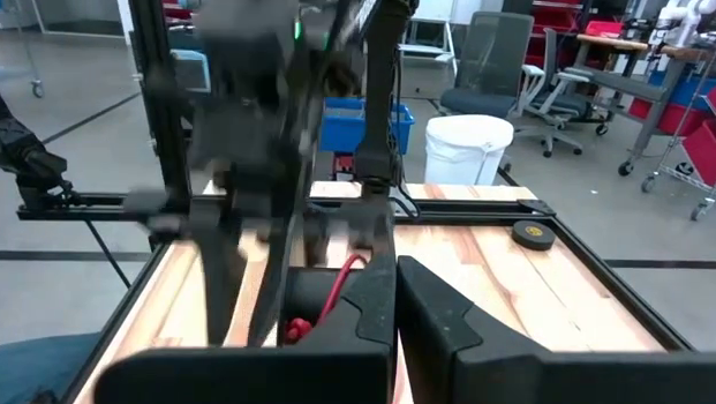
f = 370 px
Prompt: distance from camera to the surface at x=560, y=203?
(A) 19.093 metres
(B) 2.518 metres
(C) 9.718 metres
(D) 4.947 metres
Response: (B) 2.518 metres

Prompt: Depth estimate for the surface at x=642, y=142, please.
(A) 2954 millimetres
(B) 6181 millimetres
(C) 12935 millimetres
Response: (A) 2954 millimetres

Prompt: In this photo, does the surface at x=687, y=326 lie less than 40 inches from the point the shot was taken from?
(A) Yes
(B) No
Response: (B) No

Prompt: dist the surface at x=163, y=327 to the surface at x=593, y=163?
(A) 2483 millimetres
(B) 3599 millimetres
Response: (B) 3599 millimetres

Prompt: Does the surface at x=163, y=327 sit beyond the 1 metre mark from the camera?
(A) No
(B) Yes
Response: (A) No

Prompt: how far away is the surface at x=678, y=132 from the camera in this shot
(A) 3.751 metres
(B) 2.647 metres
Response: (B) 2.647 metres

